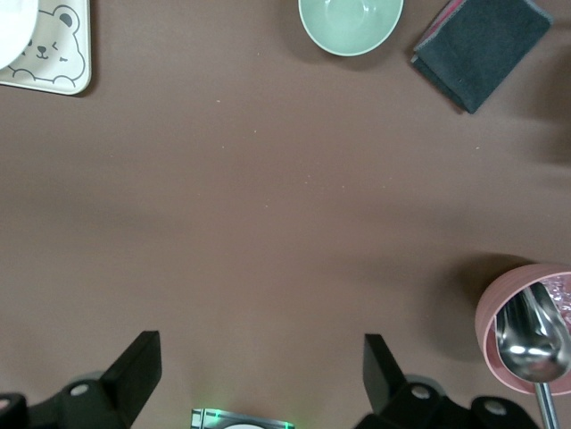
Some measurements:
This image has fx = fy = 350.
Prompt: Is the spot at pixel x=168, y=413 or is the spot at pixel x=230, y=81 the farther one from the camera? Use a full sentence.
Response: Measured from the camera, the farther of the spot at pixel x=168, y=413 and the spot at pixel x=230, y=81 is the spot at pixel x=168, y=413.

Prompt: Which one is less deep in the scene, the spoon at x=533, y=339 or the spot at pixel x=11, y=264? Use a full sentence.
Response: Of the spoon at x=533, y=339 and the spot at pixel x=11, y=264, nearest the camera position is the spoon at x=533, y=339.

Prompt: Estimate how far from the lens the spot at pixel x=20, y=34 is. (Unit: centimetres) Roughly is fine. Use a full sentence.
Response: The distance from the camera to the spot at pixel x=20, y=34 is 46 cm.

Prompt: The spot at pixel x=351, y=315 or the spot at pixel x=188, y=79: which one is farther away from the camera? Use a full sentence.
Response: Looking at the spot at pixel x=351, y=315 and the spot at pixel x=188, y=79, the one further back is the spot at pixel x=351, y=315.

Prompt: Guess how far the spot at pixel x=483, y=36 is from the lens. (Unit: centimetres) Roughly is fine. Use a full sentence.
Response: The spot at pixel x=483, y=36 appears at a camera distance of 43 cm.

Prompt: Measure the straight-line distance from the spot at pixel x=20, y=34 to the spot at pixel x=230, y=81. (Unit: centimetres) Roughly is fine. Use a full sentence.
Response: Between the spot at pixel x=20, y=34 and the spot at pixel x=230, y=81, the distance is 29 cm.

